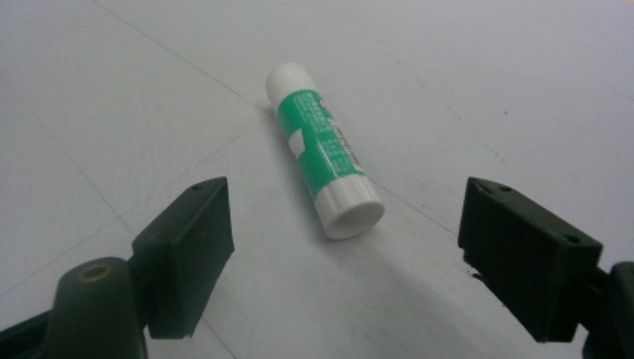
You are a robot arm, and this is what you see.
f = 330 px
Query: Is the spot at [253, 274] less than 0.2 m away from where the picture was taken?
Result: Yes.
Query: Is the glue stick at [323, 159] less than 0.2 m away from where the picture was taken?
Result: Yes.
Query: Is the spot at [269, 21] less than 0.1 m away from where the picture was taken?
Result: No.
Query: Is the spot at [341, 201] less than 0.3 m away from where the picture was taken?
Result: Yes.
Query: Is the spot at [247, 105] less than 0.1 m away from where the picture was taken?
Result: No.
